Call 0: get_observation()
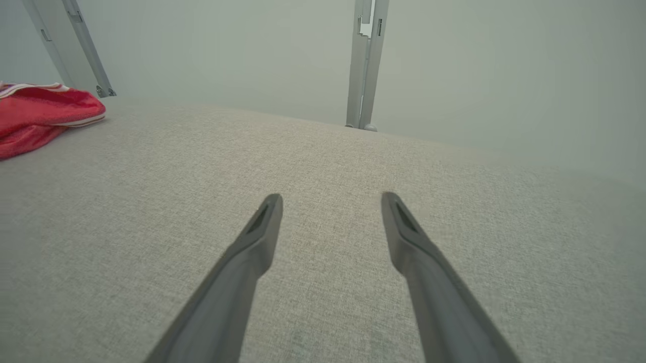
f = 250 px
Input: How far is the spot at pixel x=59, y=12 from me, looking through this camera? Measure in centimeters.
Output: 78.7 cm.
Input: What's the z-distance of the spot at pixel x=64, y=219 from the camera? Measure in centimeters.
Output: 22.8 cm.
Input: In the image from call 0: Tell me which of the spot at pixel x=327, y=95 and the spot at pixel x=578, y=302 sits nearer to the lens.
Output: The spot at pixel x=578, y=302.
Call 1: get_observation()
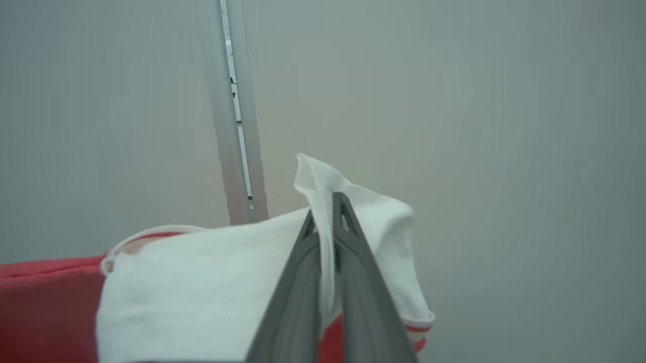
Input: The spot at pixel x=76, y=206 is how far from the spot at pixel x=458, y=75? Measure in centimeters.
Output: 81.3 cm.
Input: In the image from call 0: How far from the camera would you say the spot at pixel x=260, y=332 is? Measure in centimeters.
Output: 15.9 cm.
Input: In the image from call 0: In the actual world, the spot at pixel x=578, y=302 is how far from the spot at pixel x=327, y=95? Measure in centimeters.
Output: 65.1 cm.
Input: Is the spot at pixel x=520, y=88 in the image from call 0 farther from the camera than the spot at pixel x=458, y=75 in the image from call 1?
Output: Yes.
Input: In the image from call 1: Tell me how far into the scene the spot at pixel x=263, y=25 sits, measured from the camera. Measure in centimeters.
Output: 41.0 cm.
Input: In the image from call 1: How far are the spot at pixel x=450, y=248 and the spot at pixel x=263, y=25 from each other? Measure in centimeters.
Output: 52.5 cm.
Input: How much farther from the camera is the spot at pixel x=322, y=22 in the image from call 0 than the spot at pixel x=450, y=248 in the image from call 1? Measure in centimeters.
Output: 12.6 cm.
